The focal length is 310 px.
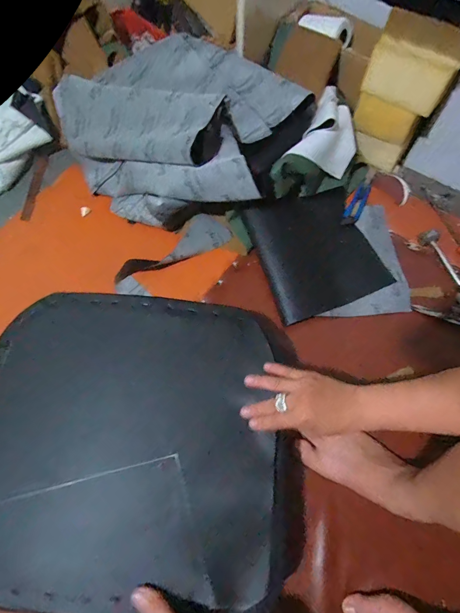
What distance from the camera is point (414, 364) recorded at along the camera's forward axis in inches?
23.20

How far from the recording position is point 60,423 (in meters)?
0.48

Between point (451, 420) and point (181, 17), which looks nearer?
point (451, 420)

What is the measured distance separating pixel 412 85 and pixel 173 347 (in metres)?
0.66

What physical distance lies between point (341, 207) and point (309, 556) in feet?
2.17

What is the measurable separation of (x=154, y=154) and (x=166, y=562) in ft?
2.18

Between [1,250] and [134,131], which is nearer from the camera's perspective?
[134,131]

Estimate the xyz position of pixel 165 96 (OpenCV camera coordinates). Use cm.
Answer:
(-13.2, -43.1, 63.6)

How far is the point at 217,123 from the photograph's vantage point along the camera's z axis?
0.60 m

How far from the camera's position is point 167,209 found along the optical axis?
613 mm

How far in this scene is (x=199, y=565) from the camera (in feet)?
1.28

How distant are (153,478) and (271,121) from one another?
26.81 inches

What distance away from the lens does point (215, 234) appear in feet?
2.27

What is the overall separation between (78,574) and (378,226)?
792 mm

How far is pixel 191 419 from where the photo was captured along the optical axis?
18.51 inches

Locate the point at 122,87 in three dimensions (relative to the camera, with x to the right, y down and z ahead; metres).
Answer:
(-0.237, -0.481, 0.679)

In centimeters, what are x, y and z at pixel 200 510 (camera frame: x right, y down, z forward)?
(-4.0, 27.5, 41.7)

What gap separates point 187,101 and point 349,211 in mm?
409

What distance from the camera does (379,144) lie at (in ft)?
2.30

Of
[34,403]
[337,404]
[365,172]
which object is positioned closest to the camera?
[337,404]

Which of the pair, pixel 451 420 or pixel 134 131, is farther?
pixel 134 131

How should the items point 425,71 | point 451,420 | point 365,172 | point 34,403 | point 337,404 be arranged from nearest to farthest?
point 451,420 < point 337,404 < point 34,403 < point 425,71 < point 365,172

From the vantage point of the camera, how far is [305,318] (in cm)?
62.2
